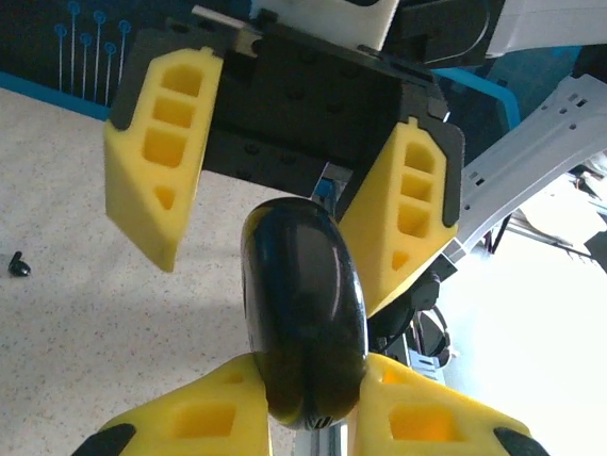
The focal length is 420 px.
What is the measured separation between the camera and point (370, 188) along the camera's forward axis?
0.145 metres

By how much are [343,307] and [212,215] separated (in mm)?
501

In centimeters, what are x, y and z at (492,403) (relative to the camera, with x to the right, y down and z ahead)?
(21.7, 20.1, 47.0)

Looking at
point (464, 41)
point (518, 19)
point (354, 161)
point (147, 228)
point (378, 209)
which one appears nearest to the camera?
point (147, 228)

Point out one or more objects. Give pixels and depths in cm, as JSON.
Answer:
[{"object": "case", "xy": [305, 315], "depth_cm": 6.7}]

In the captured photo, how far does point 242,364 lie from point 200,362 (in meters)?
0.331

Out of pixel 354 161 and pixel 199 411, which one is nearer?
pixel 199 411

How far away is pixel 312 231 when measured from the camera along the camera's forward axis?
3.02 inches

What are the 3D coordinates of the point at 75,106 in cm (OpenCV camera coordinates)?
(-36.2, -19.3, 65.4)

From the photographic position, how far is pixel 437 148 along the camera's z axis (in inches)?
5.48

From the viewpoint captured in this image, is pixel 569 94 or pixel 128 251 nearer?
pixel 569 94

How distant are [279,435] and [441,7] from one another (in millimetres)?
337

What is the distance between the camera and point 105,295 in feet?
1.327

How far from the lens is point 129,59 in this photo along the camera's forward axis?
0.387ft

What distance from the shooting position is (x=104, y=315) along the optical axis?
0.388 metres

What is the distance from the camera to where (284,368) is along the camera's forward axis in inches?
2.70

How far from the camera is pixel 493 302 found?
0.623 meters

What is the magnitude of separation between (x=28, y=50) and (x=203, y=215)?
40.2cm
